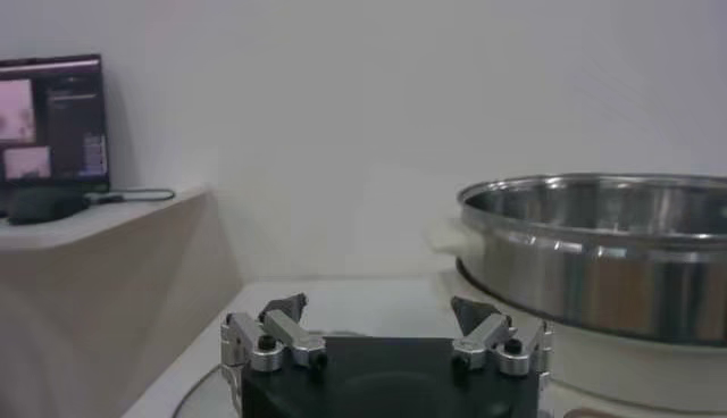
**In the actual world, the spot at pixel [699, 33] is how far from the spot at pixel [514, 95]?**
28.5 cm.

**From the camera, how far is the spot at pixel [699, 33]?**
58.8 cm.

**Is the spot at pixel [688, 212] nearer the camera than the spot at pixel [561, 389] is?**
No.

